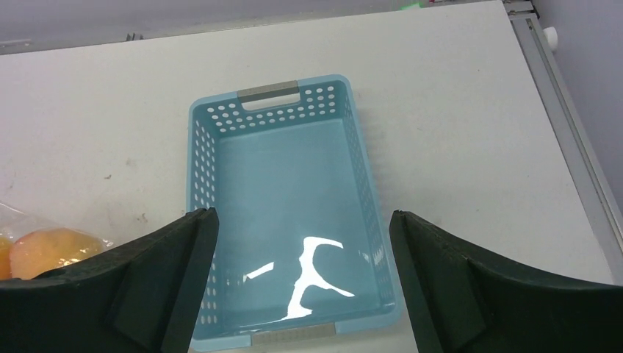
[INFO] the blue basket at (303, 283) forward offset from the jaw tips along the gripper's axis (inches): 2.7
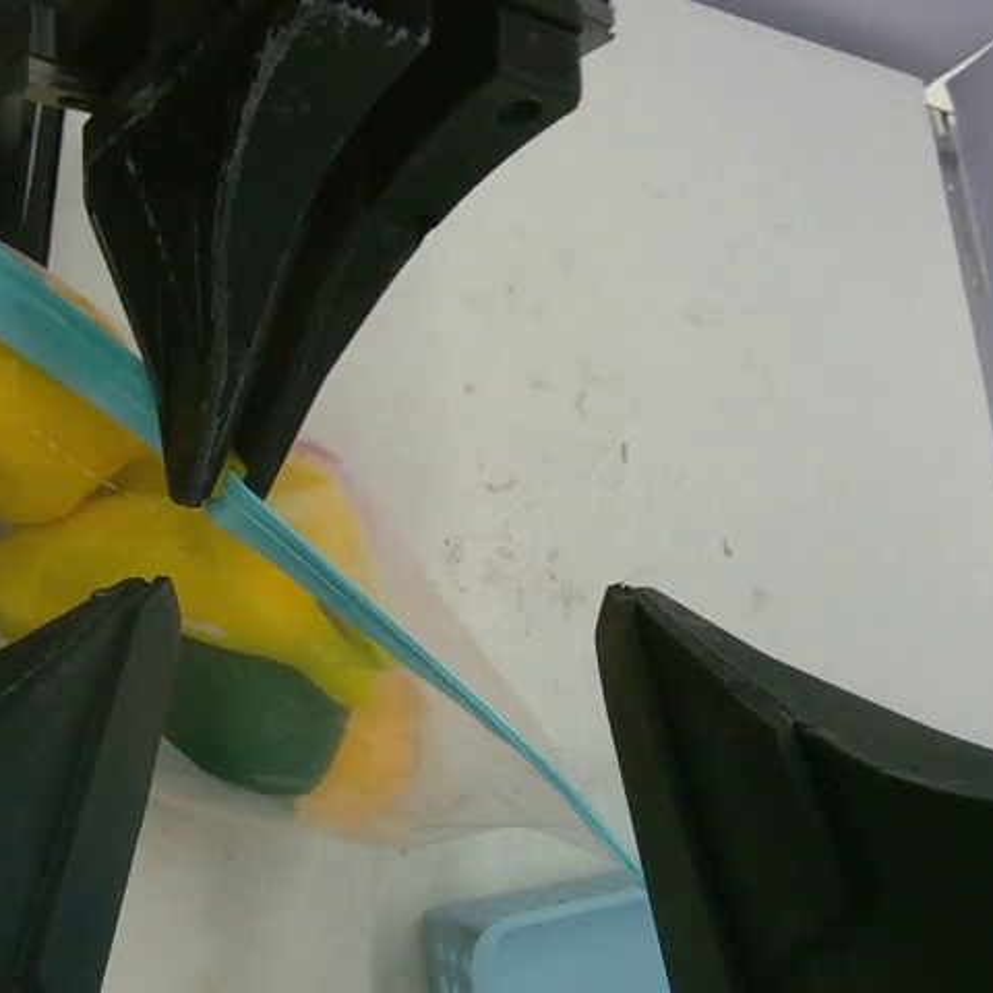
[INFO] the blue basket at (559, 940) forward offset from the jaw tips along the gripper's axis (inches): 1.6
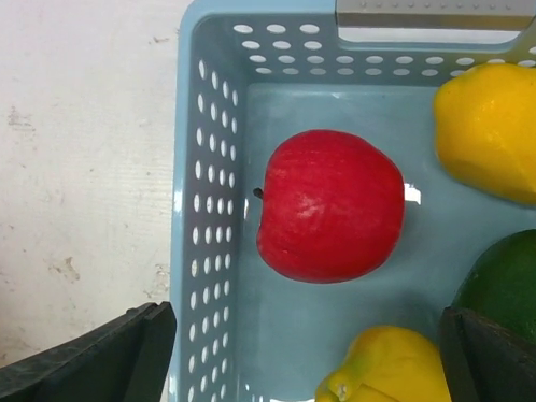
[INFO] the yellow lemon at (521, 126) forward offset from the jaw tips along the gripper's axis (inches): 3.6
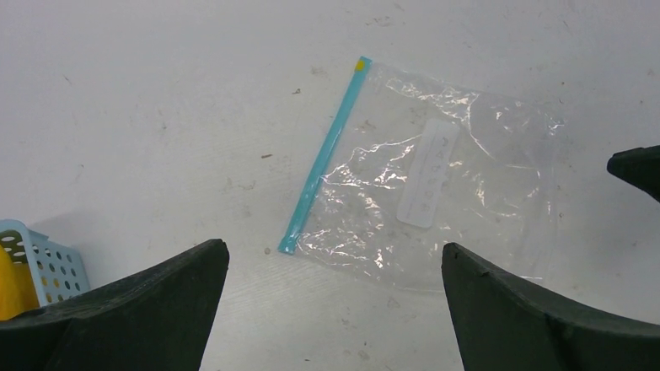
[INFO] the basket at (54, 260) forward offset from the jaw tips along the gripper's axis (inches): 3.2
